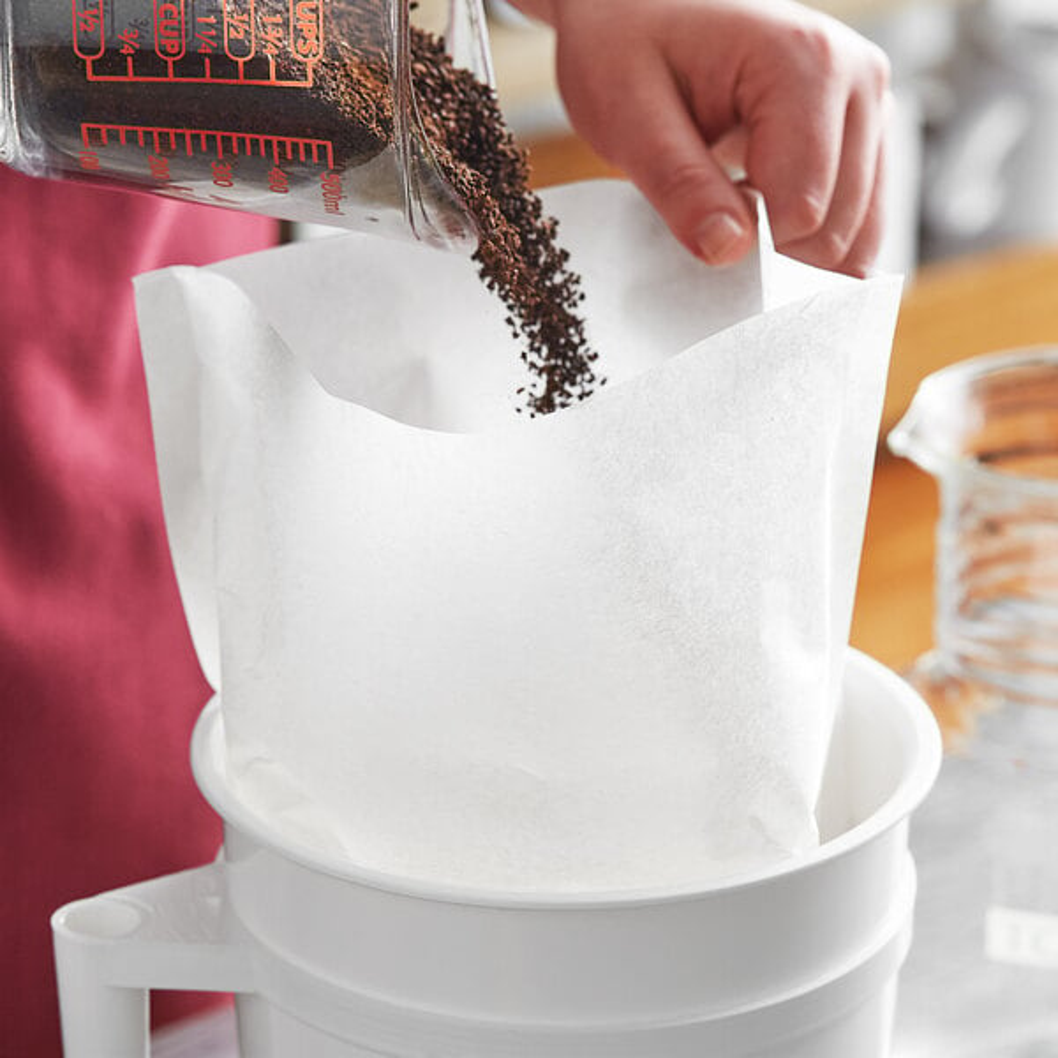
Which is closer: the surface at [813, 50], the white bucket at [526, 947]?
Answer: The white bucket at [526, 947]
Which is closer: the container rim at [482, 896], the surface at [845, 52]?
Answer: The container rim at [482, 896]
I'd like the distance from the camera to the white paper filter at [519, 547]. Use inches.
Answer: 26.0 inches
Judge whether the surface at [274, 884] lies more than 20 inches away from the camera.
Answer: Yep
